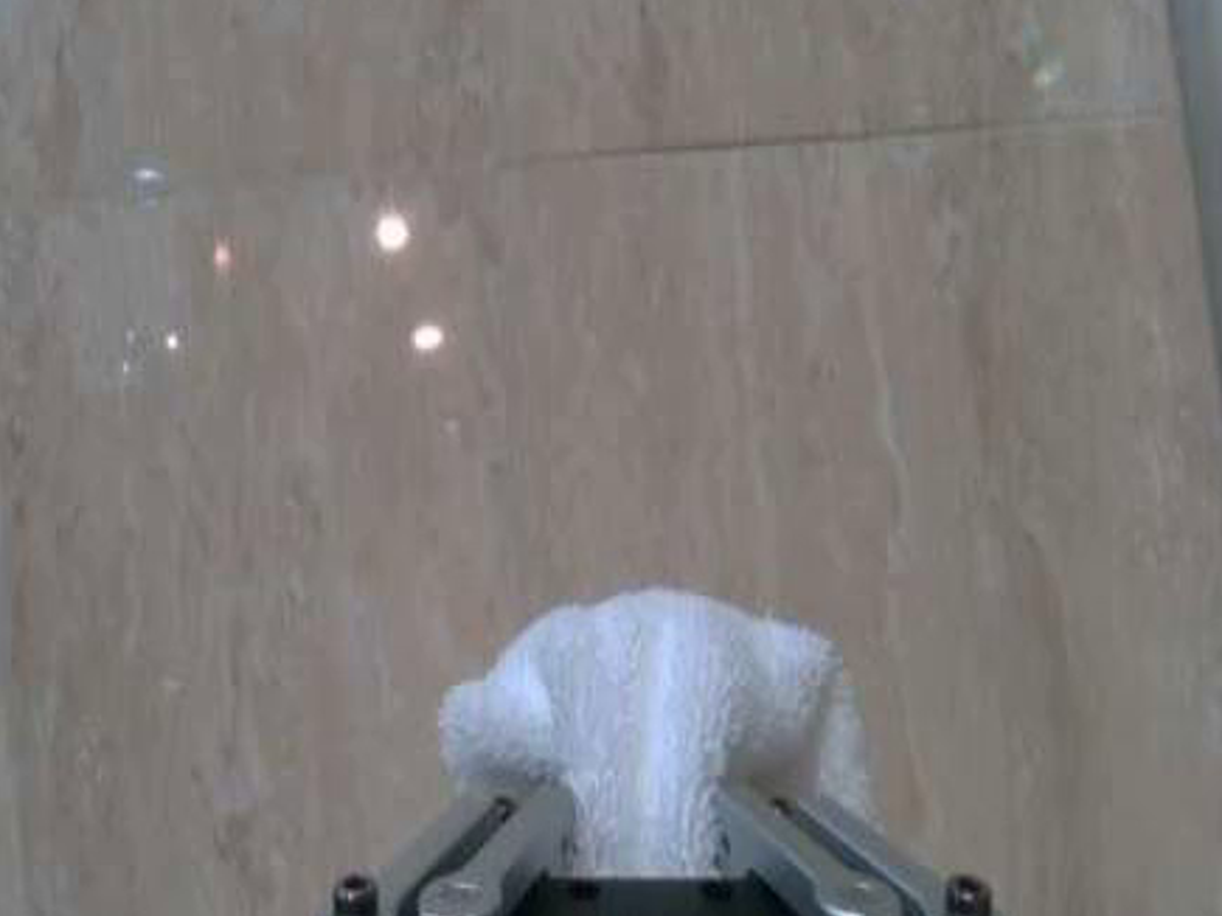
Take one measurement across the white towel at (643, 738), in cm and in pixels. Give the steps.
Actual size ≈ 8.7 cm
Opposite edges: (460, 778), (853, 693)
Size in the image = sqrt((853 - 460)^2 + (778 - 693)^2) = 402 px
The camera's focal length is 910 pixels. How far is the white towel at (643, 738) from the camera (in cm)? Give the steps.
Distance = focal length * actual size / size in the image = 910 * 8.7 / 402 = 19.7 cm
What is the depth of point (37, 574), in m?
0.282
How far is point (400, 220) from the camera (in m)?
0.302
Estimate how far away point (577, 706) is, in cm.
18.6
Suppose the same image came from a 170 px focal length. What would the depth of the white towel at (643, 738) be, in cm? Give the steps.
Distance = focal length * actual size / size in the image = 170 * 8.7 / 402 = 3.7 cm
